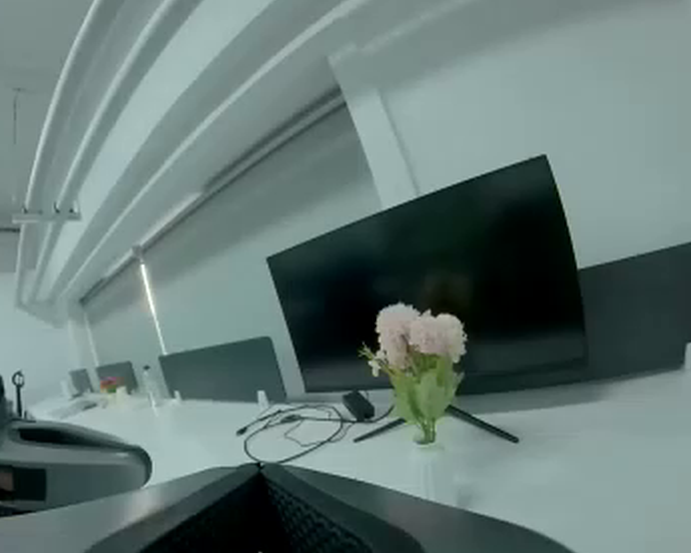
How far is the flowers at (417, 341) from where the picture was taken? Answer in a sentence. The flowers at (417, 341) sit about 14.4 inches away.
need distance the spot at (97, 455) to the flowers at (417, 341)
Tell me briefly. Around 13.3 inches.
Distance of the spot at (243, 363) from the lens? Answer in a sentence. Its depth is about 40.2 inches.
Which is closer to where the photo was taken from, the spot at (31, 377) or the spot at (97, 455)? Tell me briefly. The spot at (97, 455).
